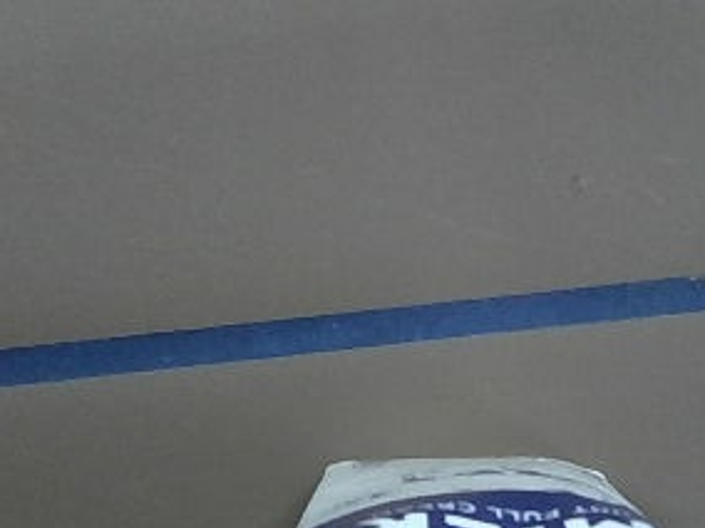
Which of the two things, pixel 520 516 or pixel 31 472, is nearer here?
pixel 520 516

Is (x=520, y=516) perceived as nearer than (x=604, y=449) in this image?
Yes

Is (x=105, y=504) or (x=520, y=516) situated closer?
(x=520, y=516)

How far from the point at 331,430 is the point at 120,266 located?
70 millimetres

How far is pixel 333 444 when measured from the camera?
30.8cm

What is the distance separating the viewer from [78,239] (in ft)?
1.029

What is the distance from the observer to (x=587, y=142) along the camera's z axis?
306 millimetres

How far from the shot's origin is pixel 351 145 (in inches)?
12.21

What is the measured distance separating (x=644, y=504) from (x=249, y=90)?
0.502ft

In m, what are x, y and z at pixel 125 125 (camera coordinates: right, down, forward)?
(-0.059, -0.037, 0.314)

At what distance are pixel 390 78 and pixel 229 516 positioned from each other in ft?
0.408

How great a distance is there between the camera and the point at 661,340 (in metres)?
0.303

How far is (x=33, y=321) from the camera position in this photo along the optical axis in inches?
12.35

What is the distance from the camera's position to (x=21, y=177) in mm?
315

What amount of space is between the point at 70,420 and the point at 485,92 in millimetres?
140

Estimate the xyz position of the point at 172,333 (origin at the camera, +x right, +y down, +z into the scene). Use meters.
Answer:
(-0.047, 0.018, 0.312)

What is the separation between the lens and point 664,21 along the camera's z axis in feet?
1.005

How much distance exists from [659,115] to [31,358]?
0.179 m

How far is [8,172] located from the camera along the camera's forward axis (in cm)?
31.5

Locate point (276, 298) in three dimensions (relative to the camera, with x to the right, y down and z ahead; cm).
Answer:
(-2.0, 0.9, 31.0)

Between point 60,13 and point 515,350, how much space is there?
15.0 centimetres
